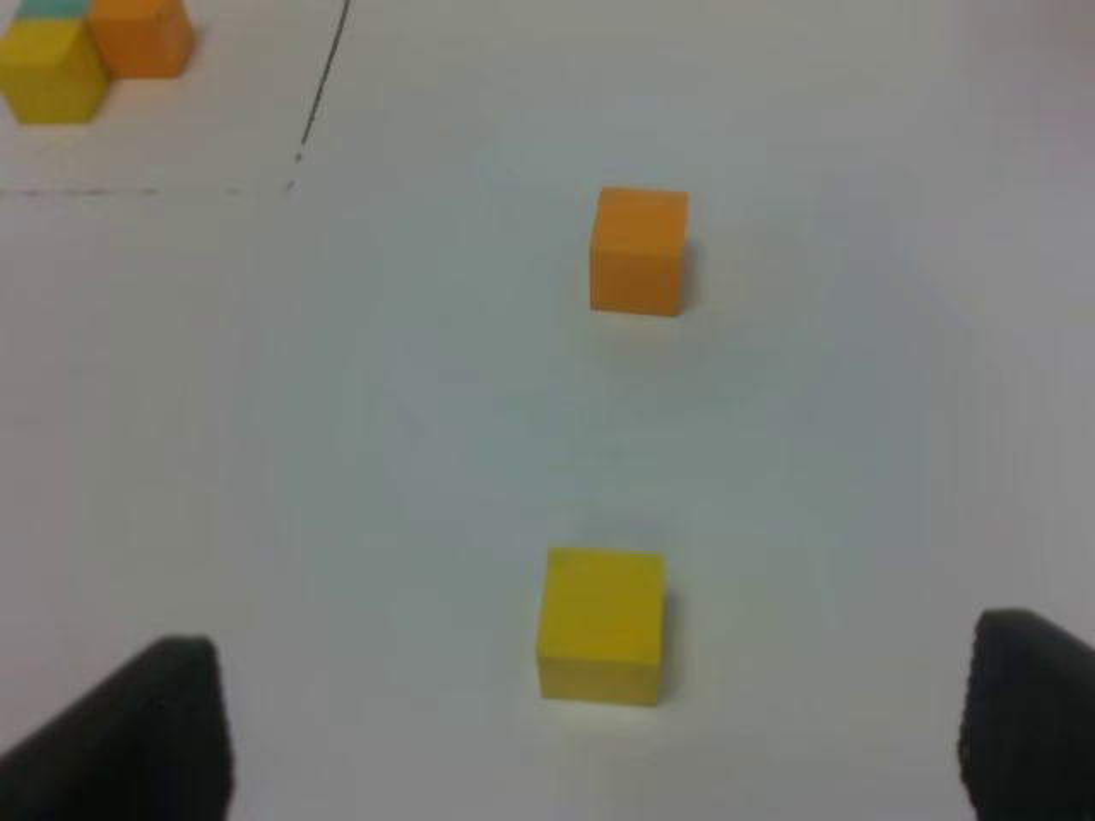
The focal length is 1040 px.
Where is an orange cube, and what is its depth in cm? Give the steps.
Pixel: (640, 250)
Edges: (633, 312), (642, 189)
Span in pixels = √((642 - 633)² + (312 - 189)²) = 123 px
True span ≈ 4.5 cm
Depth = focal length · true span / span in pixels = 1040 · 4.5 / 123 = 38.0 cm
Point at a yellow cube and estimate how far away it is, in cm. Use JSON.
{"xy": [601, 626], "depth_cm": 28.8}
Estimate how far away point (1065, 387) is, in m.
0.38
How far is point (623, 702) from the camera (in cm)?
30.2
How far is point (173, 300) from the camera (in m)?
0.40
